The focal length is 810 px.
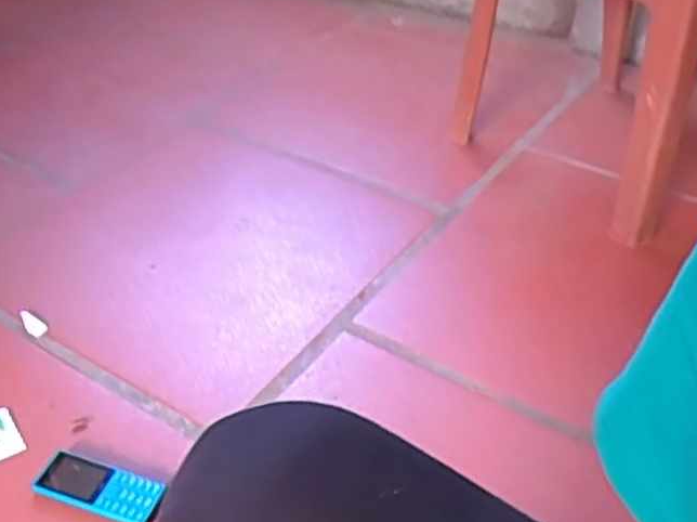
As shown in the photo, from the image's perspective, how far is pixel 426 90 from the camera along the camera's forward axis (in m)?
1.493

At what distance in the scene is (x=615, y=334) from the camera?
992 millimetres

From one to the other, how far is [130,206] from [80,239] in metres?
0.107

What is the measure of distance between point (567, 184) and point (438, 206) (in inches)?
8.33

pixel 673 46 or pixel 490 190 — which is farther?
pixel 490 190

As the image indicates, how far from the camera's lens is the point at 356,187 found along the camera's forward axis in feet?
4.109

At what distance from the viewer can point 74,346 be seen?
3.060 ft

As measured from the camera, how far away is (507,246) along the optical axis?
1134mm

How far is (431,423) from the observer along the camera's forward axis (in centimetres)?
86.5

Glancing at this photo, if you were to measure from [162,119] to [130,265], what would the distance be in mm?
419

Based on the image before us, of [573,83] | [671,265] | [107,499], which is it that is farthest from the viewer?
[573,83]

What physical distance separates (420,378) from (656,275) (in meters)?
0.369

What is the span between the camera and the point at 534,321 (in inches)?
40.12

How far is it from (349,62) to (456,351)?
83.2cm

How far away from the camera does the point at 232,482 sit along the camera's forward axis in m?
0.302

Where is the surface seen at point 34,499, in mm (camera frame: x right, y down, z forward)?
(-303, 230, 752)

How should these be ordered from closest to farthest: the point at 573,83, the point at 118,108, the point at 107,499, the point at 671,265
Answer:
1. the point at 107,499
2. the point at 671,265
3. the point at 118,108
4. the point at 573,83

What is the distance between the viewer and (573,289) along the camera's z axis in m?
1.060

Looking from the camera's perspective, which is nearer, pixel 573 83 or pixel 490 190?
pixel 490 190

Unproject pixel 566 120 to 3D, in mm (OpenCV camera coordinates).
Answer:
(382, -246, 1457)

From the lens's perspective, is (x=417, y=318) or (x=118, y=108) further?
(x=118, y=108)

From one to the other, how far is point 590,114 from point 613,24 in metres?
0.154

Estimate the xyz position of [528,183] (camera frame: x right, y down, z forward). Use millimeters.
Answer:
(278, -119, 1278)
